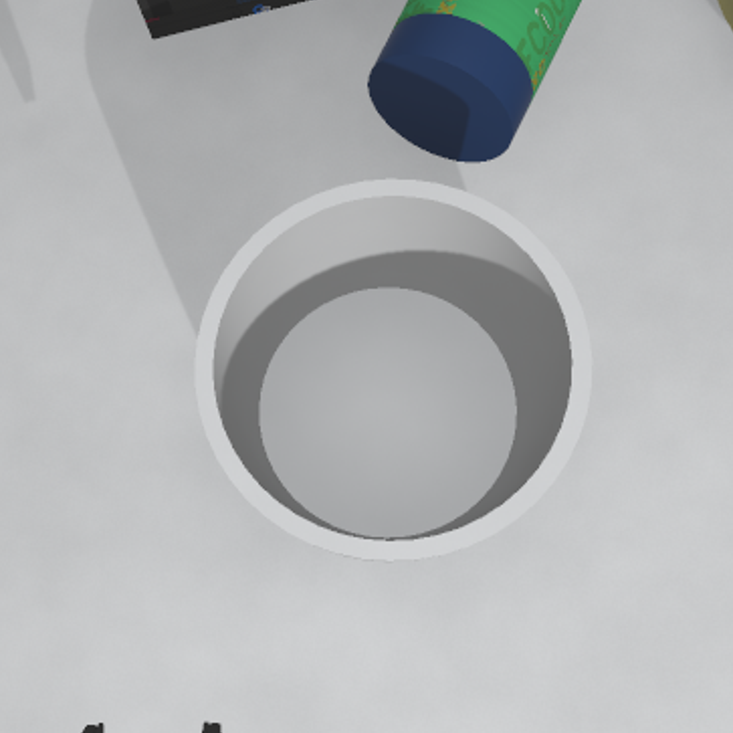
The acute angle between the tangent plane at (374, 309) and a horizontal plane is 0 deg.
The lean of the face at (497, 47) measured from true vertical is 63 deg.
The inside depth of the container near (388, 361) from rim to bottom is 2.3 inches.
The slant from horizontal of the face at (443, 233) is 89 deg.
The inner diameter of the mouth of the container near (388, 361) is 3.6 inches.
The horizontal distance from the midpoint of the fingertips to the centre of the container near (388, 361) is 3.9 inches.
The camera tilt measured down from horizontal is 75 deg.
